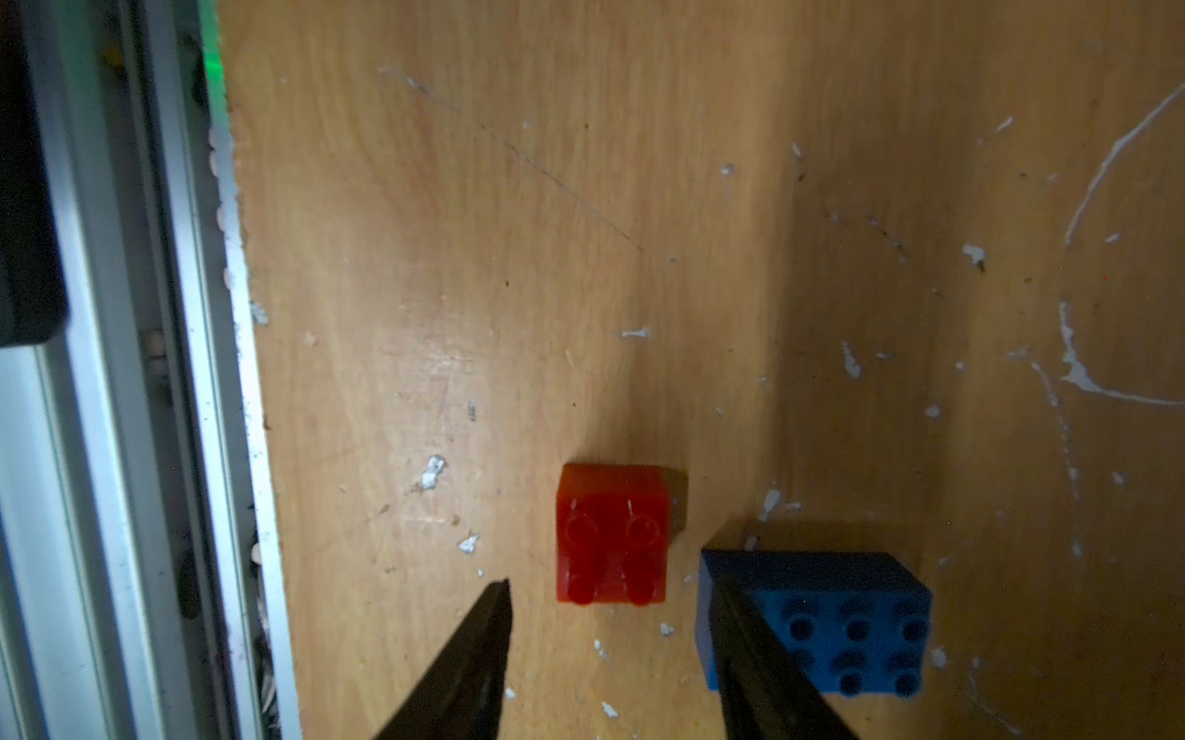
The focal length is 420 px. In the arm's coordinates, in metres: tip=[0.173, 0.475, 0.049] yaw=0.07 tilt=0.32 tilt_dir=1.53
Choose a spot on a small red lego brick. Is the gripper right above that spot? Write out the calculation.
Small red lego brick: pixel (611, 534)
Going straight down, the gripper lands at: (599, 550)
Offset right in the image ≈ 0.003 m
Offset up in the image ≈ 0.004 m
Image right, in the arm's axes = (cos(yaw), sin(yaw)) = (cos(0.07), sin(0.07)) = (0.998, 0.070)
Image up, in the arm's axes = (-sin(yaw), cos(yaw)) = (-0.070, 0.998)
Move = offset right × image right + offset up × image up = 0.003 × (0.998, 0.070) + 0.004 × (-0.070, 0.998) = (0.003, 0.004) m
New position = tip + move = (0.173, 0.475) + (0.003, 0.004) = (0.176, 0.479) m
Distance to move = √(0.003² + 0.004²) = 0.005 m
Lined up (within 0.02 m)? 0.005 < 0.02, so yes
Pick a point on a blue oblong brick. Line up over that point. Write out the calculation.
Blue oblong brick: pixel (834, 621)
Going straight down, the gripper lands at: (599, 550)
Offset right in the image ≈ 0.068 m
Offset up in the image ≈ -0.022 m
Image right, in the arm's axes = (cos(yaw), sin(yaw)) = (cos(0.07), sin(0.07)) = (0.998, 0.070)
Image up, in the arm's axes = (-sin(yaw), cos(yaw)) = (-0.070, 0.998)
Move = offset right × image right + offset up × image up = 0.068 × (0.998, 0.070) + (-0.022) × (-0.070, 0.998) = (0.069, -0.017) m
New position = tip + move = (0.173, 0.475) + (0.069, -0.017) = (0.242, 0.458) m
Distance to move = √(0.069² + (-0.017)²) = 0.071 m
Lined up to begin with (within 0.02 m)? 0.071 ≥ 0.02, so no
